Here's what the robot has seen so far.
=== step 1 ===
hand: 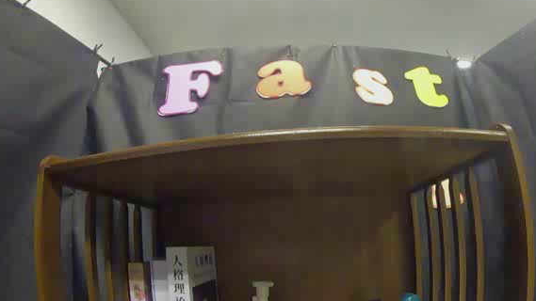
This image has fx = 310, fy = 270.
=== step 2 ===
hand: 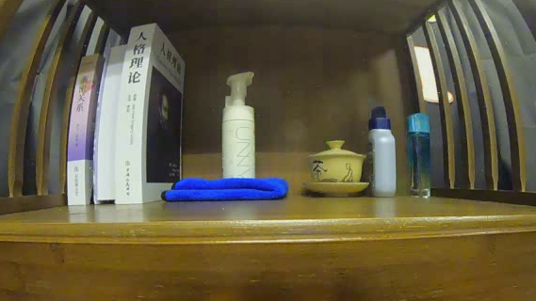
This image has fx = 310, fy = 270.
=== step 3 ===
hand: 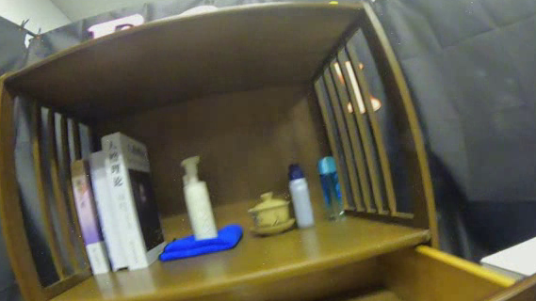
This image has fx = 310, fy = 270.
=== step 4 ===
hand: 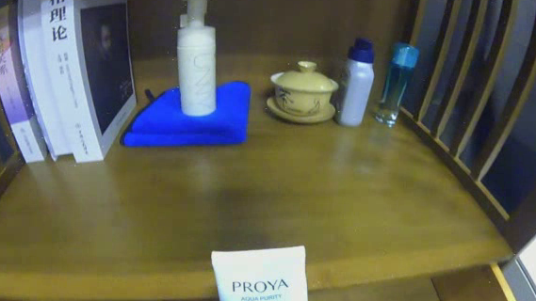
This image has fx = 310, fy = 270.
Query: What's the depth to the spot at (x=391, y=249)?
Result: It's roughly 0.22m from the lens.
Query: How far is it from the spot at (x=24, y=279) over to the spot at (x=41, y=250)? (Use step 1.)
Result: approx 0.68m
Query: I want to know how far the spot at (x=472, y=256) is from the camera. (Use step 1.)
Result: Its depth is about 0.35m.
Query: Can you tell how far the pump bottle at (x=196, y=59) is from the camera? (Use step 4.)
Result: About 0.33m.
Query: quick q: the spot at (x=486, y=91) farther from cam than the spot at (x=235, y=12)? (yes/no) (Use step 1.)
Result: no
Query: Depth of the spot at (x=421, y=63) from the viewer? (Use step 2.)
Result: Roughly 0.51m.
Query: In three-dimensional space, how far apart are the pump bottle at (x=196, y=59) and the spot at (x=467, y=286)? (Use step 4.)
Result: Just about 0.41m.
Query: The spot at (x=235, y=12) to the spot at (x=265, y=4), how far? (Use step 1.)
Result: The distance is about 0.20m.
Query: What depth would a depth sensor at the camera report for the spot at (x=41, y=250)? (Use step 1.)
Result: Its depth is about 0.26m.
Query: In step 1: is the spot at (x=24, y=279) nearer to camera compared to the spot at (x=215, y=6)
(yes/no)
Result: yes
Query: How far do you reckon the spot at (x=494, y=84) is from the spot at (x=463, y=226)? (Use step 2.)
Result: Estimated: 0.31m.
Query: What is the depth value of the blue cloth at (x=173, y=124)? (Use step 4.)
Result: The depth is 0.34m.
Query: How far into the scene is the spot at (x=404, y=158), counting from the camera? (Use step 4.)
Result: 0.35m.
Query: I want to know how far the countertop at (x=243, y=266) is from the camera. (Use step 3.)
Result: Close to 0.36m.
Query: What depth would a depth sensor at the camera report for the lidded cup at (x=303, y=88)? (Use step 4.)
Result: 0.36m or so.
